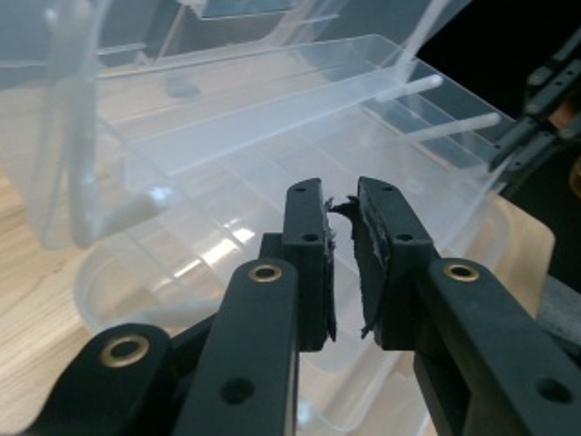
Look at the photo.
(1) The surface at (567, 333) or the surface at (431, 335), which one's closer? Tell me briefly.
Solution: That would be the surface at (431, 335).
(2) The surface at (571, 318) or the surface at (318, 386), which one's closer? Tell me briefly.
Solution: That would be the surface at (318, 386).
(3) The surface at (2, 208) or the surface at (244, 324), which one's closer? Tell me briefly.
Solution: That would be the surface at (244, 324).
(4) Now find how far the surface at (567, 333) is from the surface at (318, 386). Tell me briefly.
Solution: Estimated: 142.6cm.
(5) How far away does the surface at (563, 106) sit from the point where this was shot? Tell me briefly.
Solution: It's about 28.5cm away.
(6) How far is it from the surface at (431, 335) over to the surface at (2, 208)? Tell me briefly.
Solution: Around 37.8cm.
